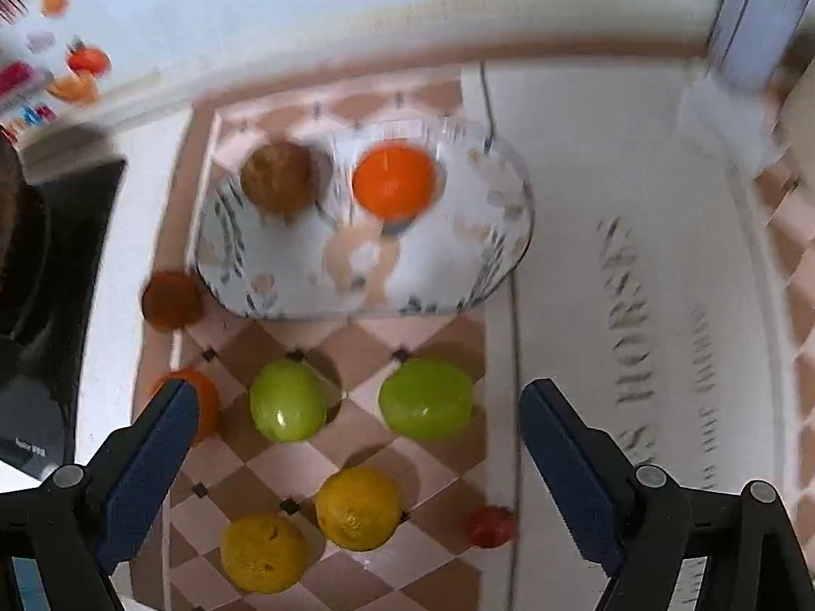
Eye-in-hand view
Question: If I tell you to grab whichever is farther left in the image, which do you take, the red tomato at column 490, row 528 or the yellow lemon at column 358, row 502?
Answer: The yellow lemon

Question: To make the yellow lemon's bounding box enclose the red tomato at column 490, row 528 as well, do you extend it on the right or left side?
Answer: Right

